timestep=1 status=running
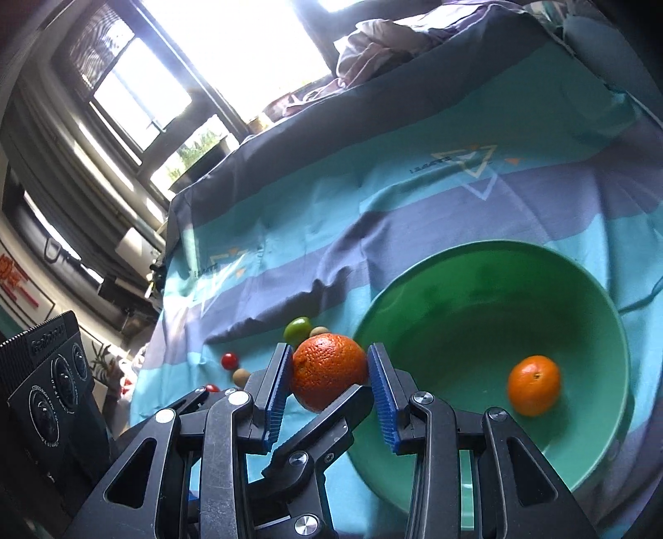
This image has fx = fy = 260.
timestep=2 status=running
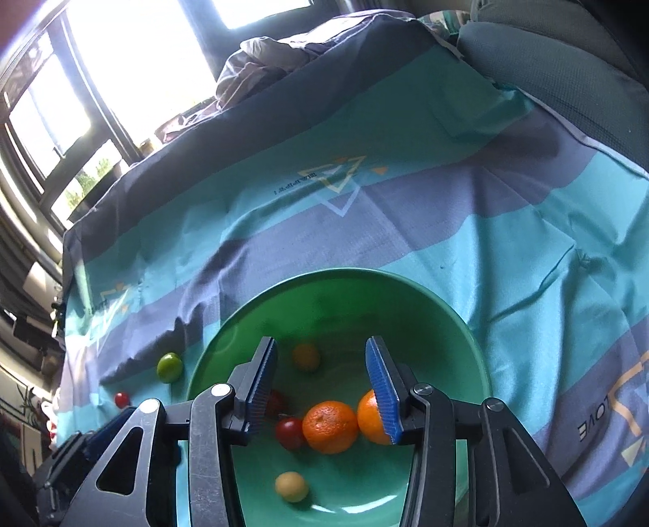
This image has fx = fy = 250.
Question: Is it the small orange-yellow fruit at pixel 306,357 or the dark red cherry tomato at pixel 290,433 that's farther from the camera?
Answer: The small orange-yellow fruit is deeper.

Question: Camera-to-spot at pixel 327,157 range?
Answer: Its depth is about 18.8 in.

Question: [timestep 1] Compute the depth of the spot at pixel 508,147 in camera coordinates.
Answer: Depth: 13.7 in.

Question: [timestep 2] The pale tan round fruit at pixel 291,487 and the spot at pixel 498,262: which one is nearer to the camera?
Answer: Looks like the pale tan round fruit at pixel 291,487.

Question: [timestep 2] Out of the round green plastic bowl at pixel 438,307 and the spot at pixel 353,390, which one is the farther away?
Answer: The spot at pixel 353,390 is the farther one.

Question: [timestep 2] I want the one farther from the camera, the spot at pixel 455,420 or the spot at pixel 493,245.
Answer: It's the spot at pixel 493,245.

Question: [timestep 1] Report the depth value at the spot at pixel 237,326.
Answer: Depth: 14.7 in.

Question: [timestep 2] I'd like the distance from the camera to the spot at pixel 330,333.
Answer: Its depth is about 9.1 in.

